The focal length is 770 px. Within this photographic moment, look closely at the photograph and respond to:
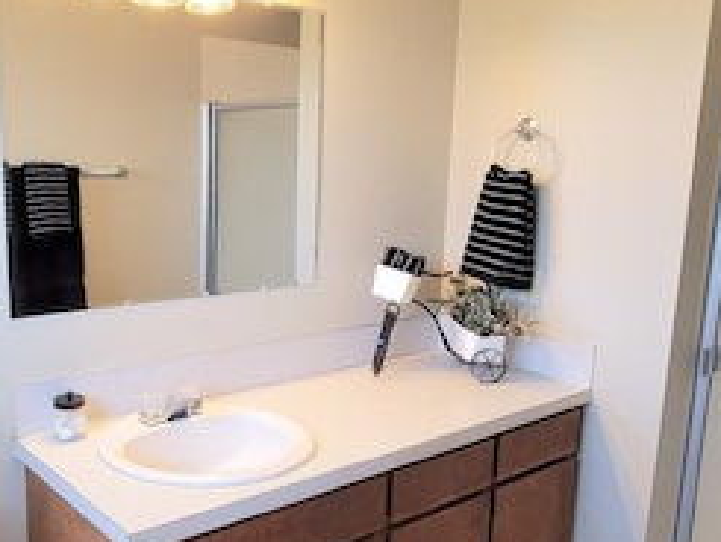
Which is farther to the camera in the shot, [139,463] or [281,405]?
[281,405]

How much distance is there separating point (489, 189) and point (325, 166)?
1.69 feet

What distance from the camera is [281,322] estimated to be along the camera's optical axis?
2.19 meters

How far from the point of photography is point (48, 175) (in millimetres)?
1666

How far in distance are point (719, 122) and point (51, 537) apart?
6.46ft

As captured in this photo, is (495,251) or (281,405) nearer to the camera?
(281,405)

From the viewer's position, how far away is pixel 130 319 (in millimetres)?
1843

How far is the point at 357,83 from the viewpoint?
2281mm

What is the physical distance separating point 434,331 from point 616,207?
0.69 m

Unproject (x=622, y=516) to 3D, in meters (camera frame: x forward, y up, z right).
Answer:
(2.33, -0.71, 0.73)

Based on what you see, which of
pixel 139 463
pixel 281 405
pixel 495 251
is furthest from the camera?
pixel 495 251

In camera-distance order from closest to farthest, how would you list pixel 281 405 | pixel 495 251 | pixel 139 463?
pixel 139 463
pixel 281 405
pixel 495 251

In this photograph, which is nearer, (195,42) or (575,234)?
(195,42)

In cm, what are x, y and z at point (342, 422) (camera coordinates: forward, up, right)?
(192, -38, -5)

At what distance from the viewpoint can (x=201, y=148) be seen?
6.44 feet

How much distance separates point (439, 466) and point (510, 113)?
3.70 ft

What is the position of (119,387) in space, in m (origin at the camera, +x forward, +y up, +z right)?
(1.83, -0.29, -0.60)

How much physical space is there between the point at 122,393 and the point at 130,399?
0.03 m

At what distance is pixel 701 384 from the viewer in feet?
7.64

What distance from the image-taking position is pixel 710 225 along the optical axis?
2264mm

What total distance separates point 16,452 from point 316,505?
27.3 inches

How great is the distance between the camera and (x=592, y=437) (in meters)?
2.37

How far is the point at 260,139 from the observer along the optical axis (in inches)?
82.3
